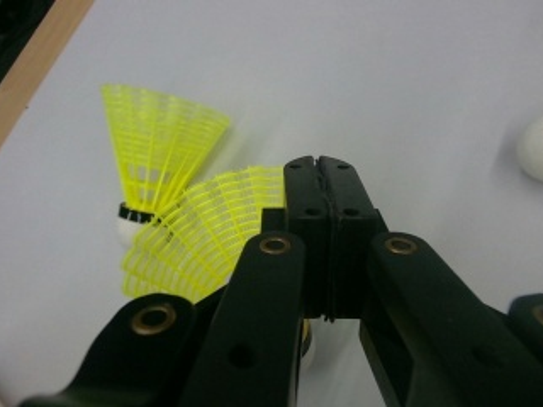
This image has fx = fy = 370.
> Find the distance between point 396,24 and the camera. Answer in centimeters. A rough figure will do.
19 cm
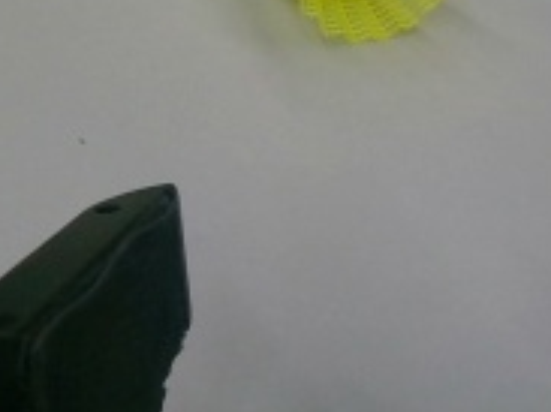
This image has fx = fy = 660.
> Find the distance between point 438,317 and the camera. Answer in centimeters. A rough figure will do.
15 cm
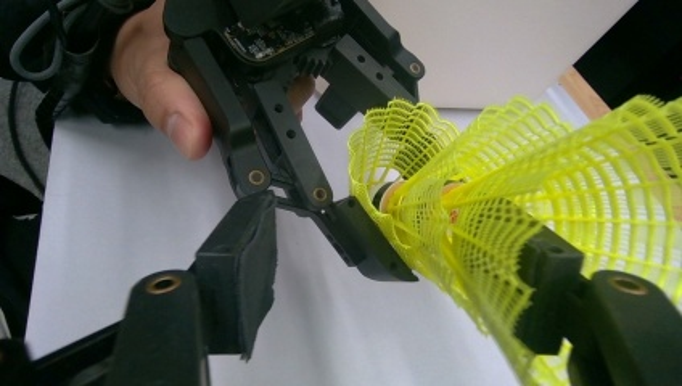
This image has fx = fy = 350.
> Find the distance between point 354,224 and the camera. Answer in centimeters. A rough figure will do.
12 cm
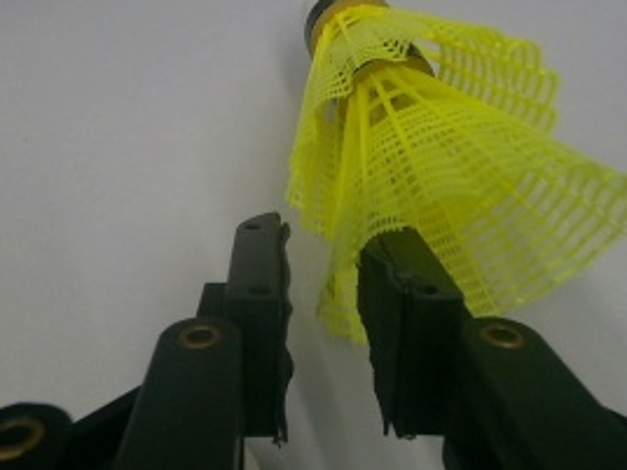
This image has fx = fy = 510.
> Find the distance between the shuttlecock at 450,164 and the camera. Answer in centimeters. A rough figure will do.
9 cm
